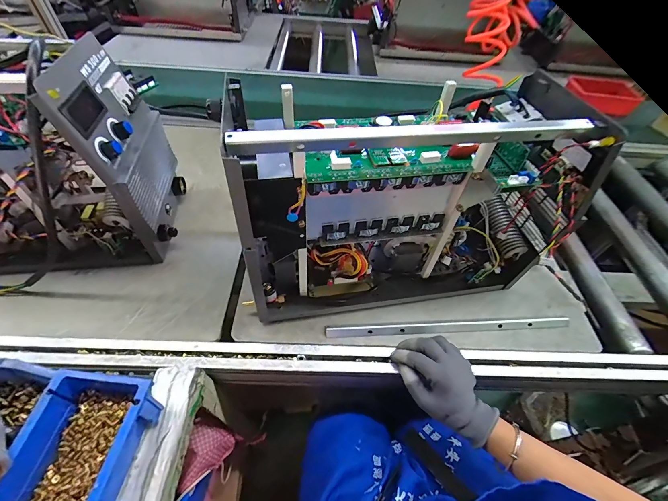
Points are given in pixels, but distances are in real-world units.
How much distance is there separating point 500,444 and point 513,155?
1.195ft

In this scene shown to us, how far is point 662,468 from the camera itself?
26.78 inches

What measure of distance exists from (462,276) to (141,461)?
0.536 m

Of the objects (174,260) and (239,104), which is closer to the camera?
(239,104)

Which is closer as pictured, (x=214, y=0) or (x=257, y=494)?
(x=257, y=494)

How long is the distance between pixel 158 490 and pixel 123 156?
1.394ft

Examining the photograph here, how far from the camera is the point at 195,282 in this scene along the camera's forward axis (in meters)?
0.535

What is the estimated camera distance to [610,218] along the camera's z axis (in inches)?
31.80

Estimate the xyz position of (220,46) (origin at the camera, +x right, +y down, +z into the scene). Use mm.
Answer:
(-442, -795, 1209)

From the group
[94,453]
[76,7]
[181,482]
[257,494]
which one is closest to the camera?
[94,453]

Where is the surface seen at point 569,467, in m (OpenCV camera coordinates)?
(0.281, 0.258, 0.370)

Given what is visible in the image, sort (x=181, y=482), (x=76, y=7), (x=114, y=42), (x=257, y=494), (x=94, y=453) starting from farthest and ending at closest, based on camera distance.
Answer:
(x=76, y=7) → (x=114, y=42) → (x=257, y=494) → (x=181, y=482) → (x=94, y=453)

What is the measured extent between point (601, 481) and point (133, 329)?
647mm

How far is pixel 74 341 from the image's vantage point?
462 millimetres

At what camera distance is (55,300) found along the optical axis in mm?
508

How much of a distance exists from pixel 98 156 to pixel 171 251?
217 millimetres

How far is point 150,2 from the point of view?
4.180 ft

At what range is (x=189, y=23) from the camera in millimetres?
1292

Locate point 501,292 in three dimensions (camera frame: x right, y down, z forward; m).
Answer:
(0.304, 0.076, 0.562)

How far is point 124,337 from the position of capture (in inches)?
18.67

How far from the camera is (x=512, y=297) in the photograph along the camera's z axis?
558 mm

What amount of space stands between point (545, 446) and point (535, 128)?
38.5 cm

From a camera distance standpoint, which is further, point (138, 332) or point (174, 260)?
point (174, 260)
